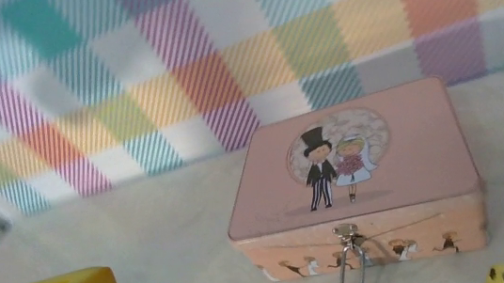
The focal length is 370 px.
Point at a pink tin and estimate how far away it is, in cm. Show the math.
Pixel: (378, 163)
Edge pixels: (237, 198), (472, 160)
Span in pixels = √((472 - 237)² + (198 - 160)²) = 238 px
Physical span ≈ 23.5 cm
Depth = focal length · physical span / span in pixels = 370 · 23.5 / 238 = 36.5 cm
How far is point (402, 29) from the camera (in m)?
0.502
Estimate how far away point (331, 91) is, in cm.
57.0
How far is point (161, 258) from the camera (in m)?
0.515
